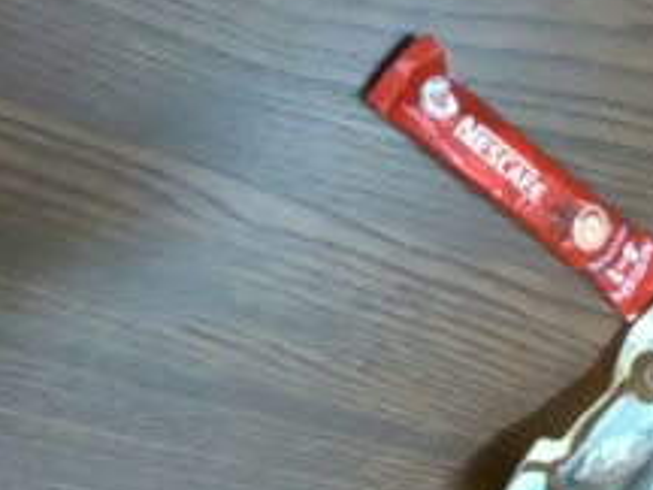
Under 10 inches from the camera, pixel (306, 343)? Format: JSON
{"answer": false}

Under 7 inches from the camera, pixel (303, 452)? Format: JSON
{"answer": false}

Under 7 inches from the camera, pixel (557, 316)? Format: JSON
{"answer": false}

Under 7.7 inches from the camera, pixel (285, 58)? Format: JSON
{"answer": false}

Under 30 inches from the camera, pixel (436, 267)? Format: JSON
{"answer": true}

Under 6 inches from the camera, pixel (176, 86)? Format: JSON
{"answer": false}

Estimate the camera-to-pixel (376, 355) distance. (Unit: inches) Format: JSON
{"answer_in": 15}

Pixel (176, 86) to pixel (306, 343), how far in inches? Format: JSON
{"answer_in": 4}

